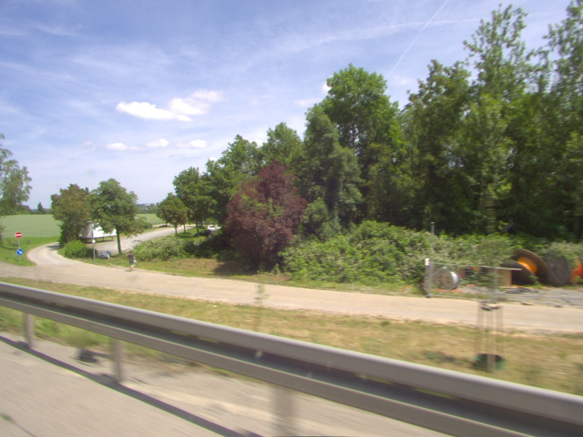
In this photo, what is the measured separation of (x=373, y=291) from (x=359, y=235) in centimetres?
713

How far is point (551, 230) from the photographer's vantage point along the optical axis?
85.7 feet

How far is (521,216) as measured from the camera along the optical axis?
2824 centimetres

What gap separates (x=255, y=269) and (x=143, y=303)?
41.2ft

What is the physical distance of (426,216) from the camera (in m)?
30.7

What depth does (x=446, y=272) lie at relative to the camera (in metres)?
22.5

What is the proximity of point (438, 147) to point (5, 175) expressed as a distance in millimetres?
57365

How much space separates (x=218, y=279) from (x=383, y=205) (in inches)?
671

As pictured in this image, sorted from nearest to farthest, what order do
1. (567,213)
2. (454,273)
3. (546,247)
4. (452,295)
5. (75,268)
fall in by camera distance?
(452,295) → (454,273) → (546,247) → (567,213) → (75,268)

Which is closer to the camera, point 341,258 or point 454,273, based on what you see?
point 454,273

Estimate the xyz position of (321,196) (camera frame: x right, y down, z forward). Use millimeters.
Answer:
(2690, -1889, 31530)

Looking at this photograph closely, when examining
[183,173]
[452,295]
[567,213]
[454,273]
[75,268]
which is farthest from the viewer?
[183,173]

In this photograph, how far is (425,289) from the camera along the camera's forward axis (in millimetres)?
21150

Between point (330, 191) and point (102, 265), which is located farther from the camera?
point (102, 265)

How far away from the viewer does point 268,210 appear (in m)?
29.2

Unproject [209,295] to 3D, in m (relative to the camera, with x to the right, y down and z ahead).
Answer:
(-5.00, 4.53, 22.08)

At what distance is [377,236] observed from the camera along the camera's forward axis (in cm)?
2871

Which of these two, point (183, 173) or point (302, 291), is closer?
point (302, 291)

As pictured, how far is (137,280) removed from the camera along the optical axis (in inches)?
1077

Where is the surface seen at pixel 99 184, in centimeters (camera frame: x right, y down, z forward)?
(-2102, -358, 4065)

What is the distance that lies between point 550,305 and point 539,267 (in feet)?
21.6

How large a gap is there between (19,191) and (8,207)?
300cm

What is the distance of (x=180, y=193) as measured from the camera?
64977 mm
